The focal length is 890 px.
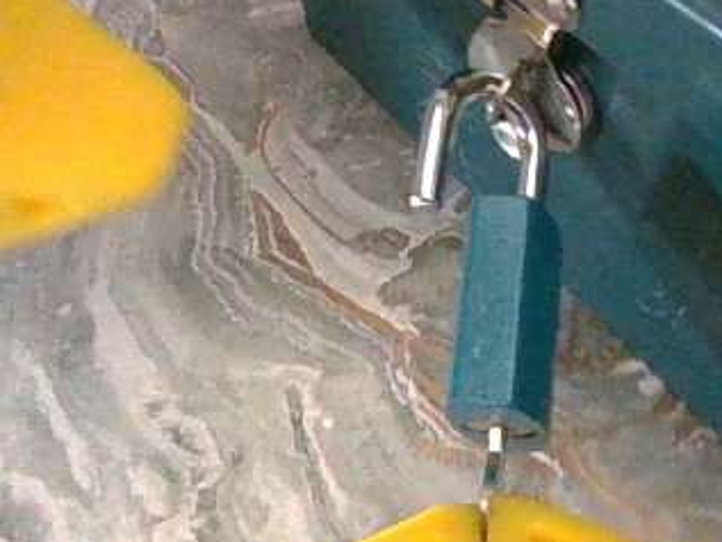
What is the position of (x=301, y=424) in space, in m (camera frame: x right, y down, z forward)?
(-0.009, 0.024, 0.145)

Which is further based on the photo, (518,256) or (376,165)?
(376,165)

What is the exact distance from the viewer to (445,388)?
0.475 feet

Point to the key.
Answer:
(490, 467)

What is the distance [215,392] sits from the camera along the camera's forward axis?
0.15 metres

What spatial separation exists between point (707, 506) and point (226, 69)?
12.9cm

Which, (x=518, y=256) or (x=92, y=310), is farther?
(x=92, y=310)

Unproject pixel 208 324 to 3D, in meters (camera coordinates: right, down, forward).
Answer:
(-0.026, 0.009, 0.158)

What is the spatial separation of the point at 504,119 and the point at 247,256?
0.230ft

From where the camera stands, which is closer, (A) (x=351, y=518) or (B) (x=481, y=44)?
(B) (x=481, y=44)

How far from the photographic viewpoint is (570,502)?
0.432 ft

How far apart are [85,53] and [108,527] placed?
0.07 m

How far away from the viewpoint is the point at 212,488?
0.465ft

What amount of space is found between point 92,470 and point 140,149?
0.06 meters

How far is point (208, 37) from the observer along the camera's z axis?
200 millimetres

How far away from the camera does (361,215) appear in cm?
16.7

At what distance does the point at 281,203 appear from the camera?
0.560 feet

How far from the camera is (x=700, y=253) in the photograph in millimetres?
105

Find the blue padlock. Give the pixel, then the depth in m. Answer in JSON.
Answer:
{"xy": [502, 315], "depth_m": 0.092}
